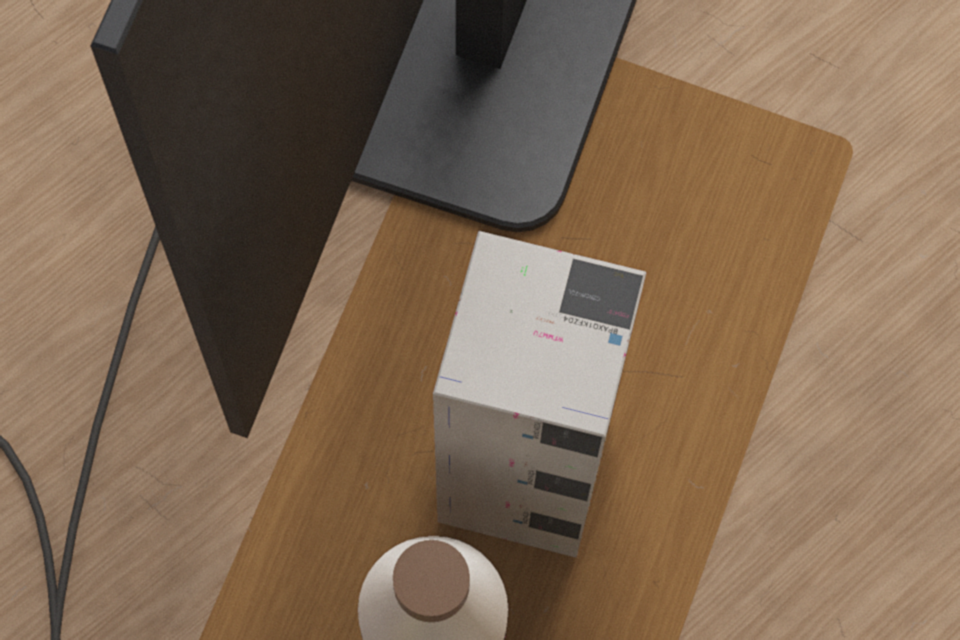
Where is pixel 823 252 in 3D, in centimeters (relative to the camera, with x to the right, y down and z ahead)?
(17.7, -3.5, 106.0)

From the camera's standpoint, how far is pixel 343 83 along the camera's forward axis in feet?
2.74

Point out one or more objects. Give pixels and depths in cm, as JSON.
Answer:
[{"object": "box", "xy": [530, 390], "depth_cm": 81.3}]

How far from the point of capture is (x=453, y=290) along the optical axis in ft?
3.44

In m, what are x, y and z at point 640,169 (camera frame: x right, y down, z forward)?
(0.084, -0.078, 1.073)

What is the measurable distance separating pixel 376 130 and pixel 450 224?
0.06 metres

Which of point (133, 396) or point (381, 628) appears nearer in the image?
point (381, 628)

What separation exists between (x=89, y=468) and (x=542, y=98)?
300 mm

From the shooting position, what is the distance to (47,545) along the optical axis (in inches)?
39.35

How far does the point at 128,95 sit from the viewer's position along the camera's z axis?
0.57 meters

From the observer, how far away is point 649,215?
3.492 feet

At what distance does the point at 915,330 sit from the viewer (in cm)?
104.6

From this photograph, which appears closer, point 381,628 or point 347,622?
point 381,628

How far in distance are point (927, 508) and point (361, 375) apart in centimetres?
28.8

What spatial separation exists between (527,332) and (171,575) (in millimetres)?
273

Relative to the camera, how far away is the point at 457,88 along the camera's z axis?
3.532 feet

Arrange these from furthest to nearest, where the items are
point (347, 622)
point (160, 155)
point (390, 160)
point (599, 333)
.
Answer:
point (390, 160) > point (347, 622) > point (599, 333) > point (160, 155)

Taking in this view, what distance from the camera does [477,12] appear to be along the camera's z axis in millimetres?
1031
